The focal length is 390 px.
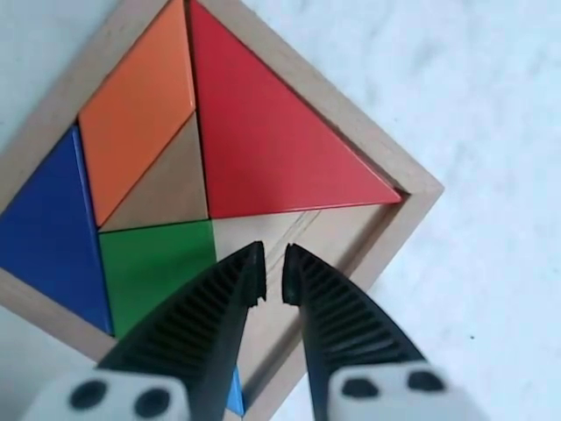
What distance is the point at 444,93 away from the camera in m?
0.151

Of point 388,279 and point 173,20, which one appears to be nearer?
point 173,20

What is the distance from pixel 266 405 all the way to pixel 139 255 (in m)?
0.071

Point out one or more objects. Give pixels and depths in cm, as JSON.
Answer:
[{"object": "square wooden tray", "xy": [420, 188], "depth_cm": 14.4}, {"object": "red triangle", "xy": [264, 131], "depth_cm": 13.1}]

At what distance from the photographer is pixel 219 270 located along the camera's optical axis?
113mm

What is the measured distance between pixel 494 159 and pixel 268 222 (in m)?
0.094

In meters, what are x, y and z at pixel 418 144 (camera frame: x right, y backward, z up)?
(0.050, -0.151, 0.025)

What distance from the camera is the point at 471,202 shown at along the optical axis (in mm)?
158

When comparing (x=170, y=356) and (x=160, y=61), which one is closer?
(x=170, y=356)

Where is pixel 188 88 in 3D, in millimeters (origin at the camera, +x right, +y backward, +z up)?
(-32, -125, 39)

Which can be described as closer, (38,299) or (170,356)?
(170,356)

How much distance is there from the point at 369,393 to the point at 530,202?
12.9 cm

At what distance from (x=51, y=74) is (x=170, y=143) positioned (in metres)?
0.044

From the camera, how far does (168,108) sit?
12.5cm

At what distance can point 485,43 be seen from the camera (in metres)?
0.151

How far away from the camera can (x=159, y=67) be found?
0.403 feet

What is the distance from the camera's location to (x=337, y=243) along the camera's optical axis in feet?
0.484

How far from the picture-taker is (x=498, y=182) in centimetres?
15.9
